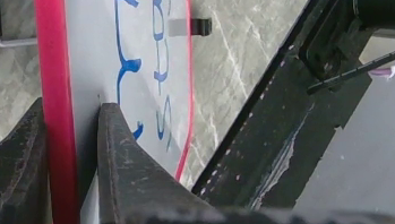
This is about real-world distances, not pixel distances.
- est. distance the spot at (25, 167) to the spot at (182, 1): 0.258m.
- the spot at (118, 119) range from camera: 0.124m.
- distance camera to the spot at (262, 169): 0.497m.
